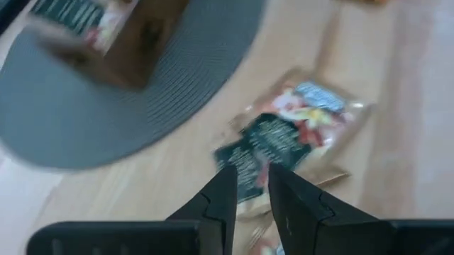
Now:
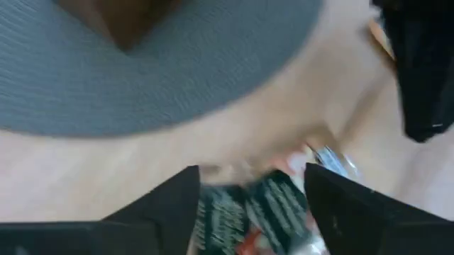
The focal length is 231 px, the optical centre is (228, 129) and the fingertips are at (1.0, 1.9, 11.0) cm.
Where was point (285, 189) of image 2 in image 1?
[273, 124]
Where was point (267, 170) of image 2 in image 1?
[257, 117]
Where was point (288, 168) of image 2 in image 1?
[274, 109]
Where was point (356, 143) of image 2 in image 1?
[333, 65]
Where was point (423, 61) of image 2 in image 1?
out of view
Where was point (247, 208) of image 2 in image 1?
[253, 151]
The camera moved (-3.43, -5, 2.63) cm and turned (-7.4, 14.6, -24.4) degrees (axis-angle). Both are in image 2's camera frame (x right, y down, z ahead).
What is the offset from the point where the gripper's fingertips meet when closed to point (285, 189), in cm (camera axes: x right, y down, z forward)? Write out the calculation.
Match in image 1: (273, 124)
Lens distortion: small
With the camera's turn undone = (273, 124) rotated by (7.4, -14.6, 24.4) degrees = (220, 102)
Disparity in y = 102 - 189 = -87 px
Pixels from centre = 102 - 129 = -27 px
Depth = (focal length * move down - pixels from centre * move ahead) / disparity = (231 * (-5) - (-27) * 2.63) / (-87) = (-1155 - (-71.01)) / (-87) = -1083.99 / (-87) = 12.5 cm
Right of the camera = (x - centre x) * depth / focal length = (285 - 228) * 12.5 / 231 = 3.1 cm
Down from the camera = (y - centre y) * depth / focal length = (189 - 129) * 12.5 / 231 = 3.2 cm
From the fingertips = (right, down, depth) - fingertips = (3.1, 3.2, 12.5) - (1.0, 1.9, 11.0) = (2.1, 1.3, 1.5) cm
Between the fingers? maybe
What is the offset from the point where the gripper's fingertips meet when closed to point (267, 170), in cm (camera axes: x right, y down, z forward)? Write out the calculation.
Match in image 1: (257, 117)
Lens distortion: small
With the camera's turn undone = (257, 117) rotated by (7.4, -14.6, 24.4) degrees = (208, 88)
Disparity in y = 88 - 170 = -82 px
Pixels from centre = 88 - 129 = -41 px
Depth = (focal length * move down - pixels from centre * move ahead) / disparity = (231 * (-5) - (-41) * 2.63) / (-82) = (-1155 - (-107.83)) / (-82) = -1047.17 / (-82) = 12.8 cm
Right of the camera = (x - centre x) * depth / focal length = (267 - 228) * 12.8 / 231 = 2.2 cm
Down from the camera = (y - centre y) * depth / focal length = (170 - 129) * 12.8 / 231 = 2.3 cm
From the fingertips = (right, down, depth) - fingertips = (2.2, 2.3, 12.8) - (1.0, 1.9, 11.0) = (1.2, 0.4, 1.8) cm
Between the fingers? no
